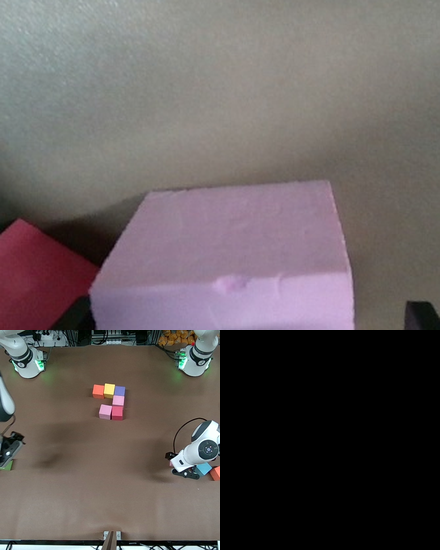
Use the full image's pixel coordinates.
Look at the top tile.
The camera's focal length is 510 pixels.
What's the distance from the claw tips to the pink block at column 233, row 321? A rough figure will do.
2 inches.
